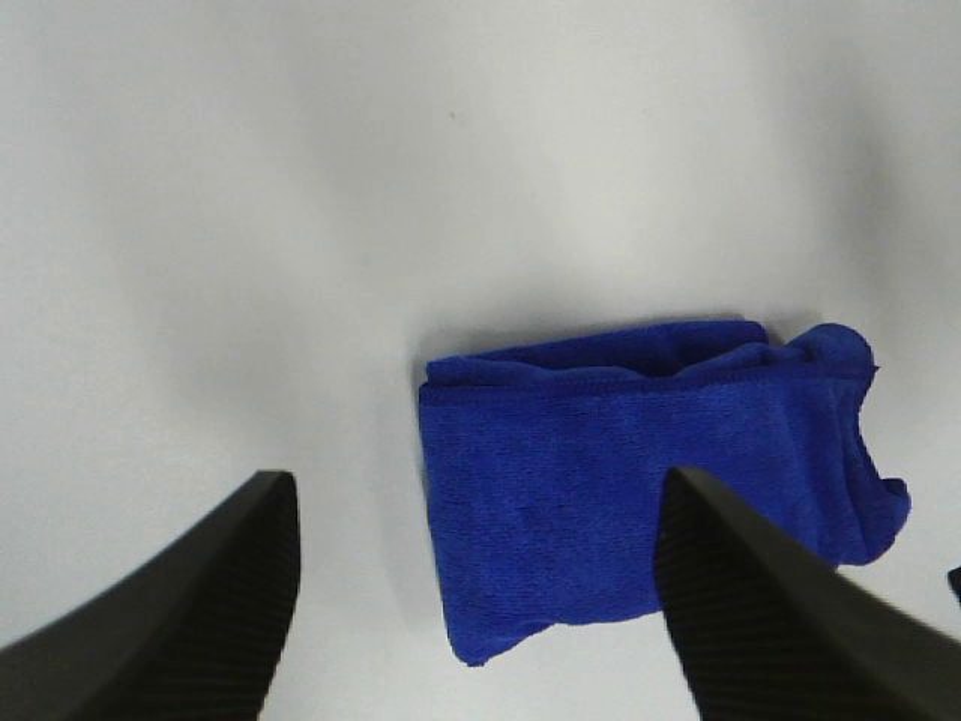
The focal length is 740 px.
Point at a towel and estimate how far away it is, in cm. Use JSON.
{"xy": [646, 487], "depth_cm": 26.4}
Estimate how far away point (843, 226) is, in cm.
33.8
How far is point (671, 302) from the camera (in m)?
0.319
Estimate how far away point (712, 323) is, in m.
0.314
